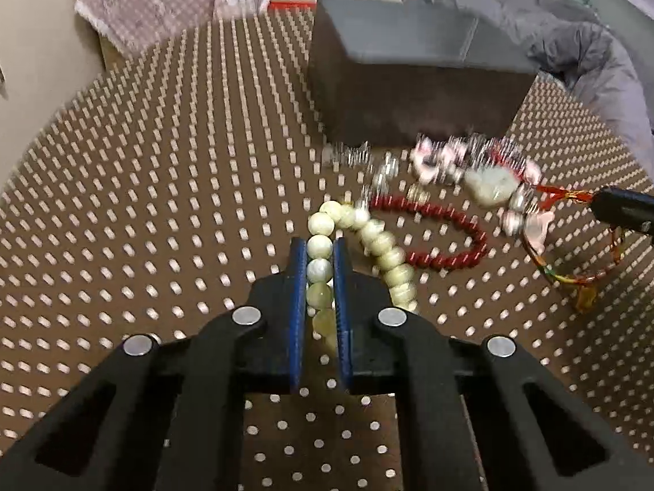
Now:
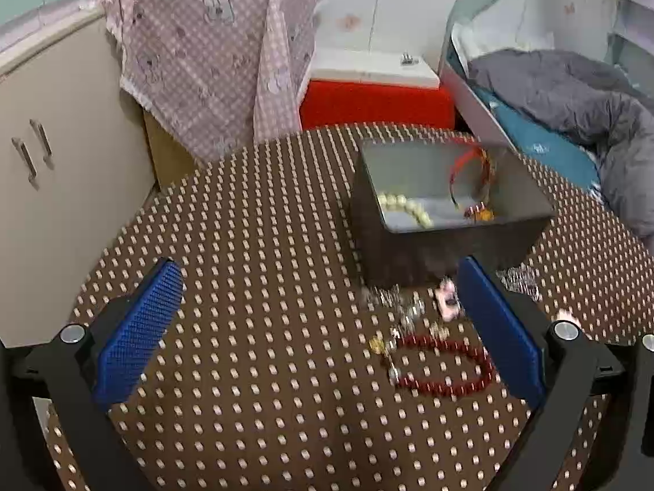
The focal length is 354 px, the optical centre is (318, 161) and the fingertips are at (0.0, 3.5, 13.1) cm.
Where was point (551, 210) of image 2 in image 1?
[531, 80]
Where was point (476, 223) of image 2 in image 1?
[457, 66]
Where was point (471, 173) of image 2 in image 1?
[447, 36]
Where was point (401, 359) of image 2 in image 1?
[375, 223]
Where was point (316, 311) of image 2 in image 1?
[271, 168]
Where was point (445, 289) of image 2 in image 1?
[421, 149]
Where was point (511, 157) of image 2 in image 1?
[488, 26]
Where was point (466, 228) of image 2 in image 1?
[446, 69]
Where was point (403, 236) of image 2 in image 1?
[372, 73]
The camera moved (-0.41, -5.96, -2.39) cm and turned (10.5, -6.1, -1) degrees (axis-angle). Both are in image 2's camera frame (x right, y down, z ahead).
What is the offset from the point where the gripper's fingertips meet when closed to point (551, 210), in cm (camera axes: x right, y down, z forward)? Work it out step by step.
Match in image 1: (531, 80)
Lens distortion: too large to triangulate
Depth ≈ 22.2 cm
Right of the camera ≈ 17.5 cm
Down from the camera ≈ 3.7 cm
From the fingertips = (right, down, depth) − fingertips = (17.5, 3.7, 22.2) − (0.0, 3.5, 13.1) = (17.5, 0.2, 9.1) cm
Would the fingertips close on that exact spot? no
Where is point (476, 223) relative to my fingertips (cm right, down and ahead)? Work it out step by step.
Match in image 1: (457, 66)
Lens distortion: too large to triangulate
Depth ≈ 20.9 cm
Right of the camera ≈ 10.1 cm
Down from the camera ≈ 4.0 cm
From the fingertips = (right, down, depth) − fingertips = (10.1, 4.0, 20.9) − (0.0, 3.5, 13.1) = (10.1, 0.5, 7.8) cm
Would the fingertips close on that exact spot? no
